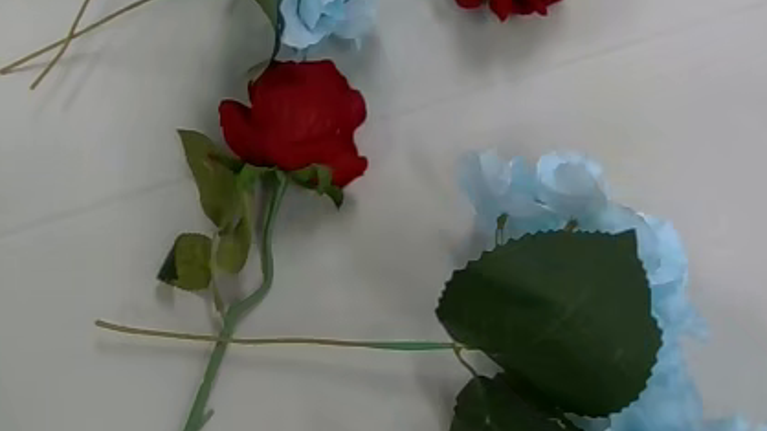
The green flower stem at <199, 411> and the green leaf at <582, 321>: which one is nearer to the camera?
The green flower stem at <199, 411> and the green leaf at <582, 321> differ in depth, and the closer of them is the green leaf.
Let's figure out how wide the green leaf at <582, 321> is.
Width-wise, the green leaf at <582, 321> comes in at 9 cm.
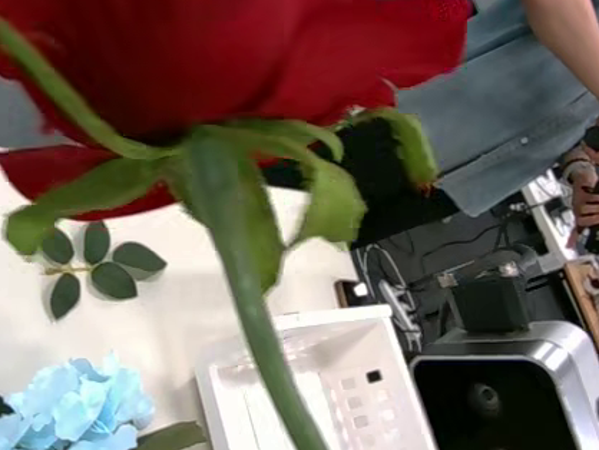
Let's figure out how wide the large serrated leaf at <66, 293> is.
Width-wise, the large serrated leaf at <66, 293> comes in at 3 cm.
